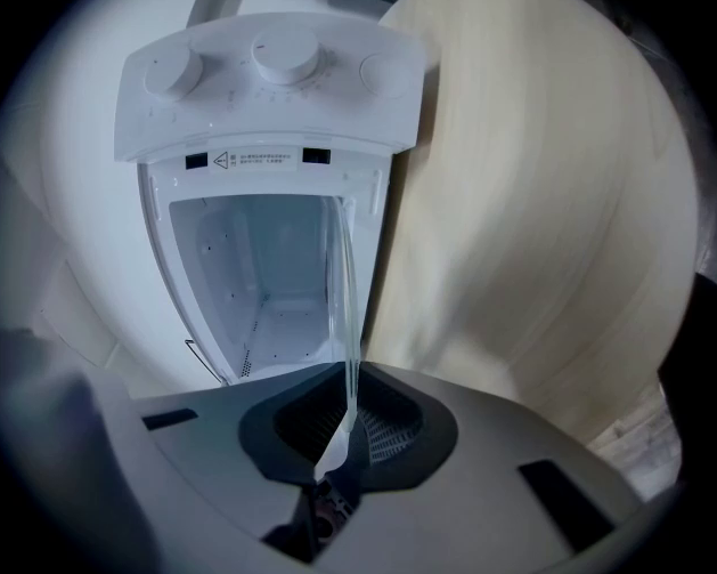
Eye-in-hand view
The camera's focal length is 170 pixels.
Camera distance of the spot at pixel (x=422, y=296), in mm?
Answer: It's about 147 millimeters away.
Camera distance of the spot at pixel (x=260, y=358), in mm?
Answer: It's about 290 millimeters away.
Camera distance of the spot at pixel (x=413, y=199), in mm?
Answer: It's about 146 millimeters away.
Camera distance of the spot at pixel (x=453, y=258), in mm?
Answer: It's about 112 millimeters away.
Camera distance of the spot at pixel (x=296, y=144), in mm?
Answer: It's about 108 millimeters away.
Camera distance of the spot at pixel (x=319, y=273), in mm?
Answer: It's about 454 millimeters away.
